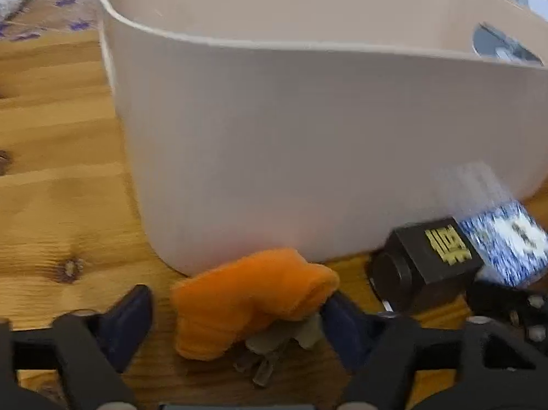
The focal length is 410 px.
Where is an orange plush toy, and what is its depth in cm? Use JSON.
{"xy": [232, 302], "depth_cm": 14.0}
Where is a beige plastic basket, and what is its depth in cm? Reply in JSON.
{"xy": [296, 89], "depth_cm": 10.4}
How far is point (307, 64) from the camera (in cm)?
9.8
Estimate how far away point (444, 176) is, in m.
0.159
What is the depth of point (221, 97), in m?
0.104
